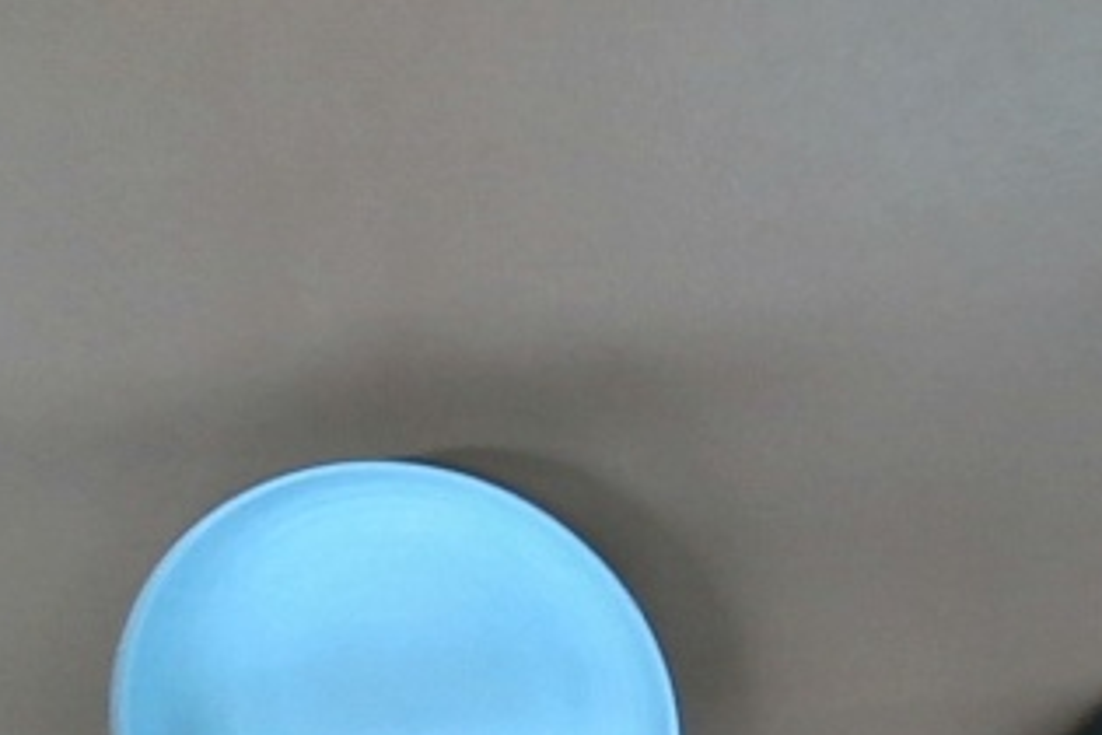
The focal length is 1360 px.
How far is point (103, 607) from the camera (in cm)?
49.8
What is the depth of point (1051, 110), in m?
0.424
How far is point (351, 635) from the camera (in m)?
0.484
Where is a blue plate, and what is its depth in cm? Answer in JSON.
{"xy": [397, 726], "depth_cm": 49.1}
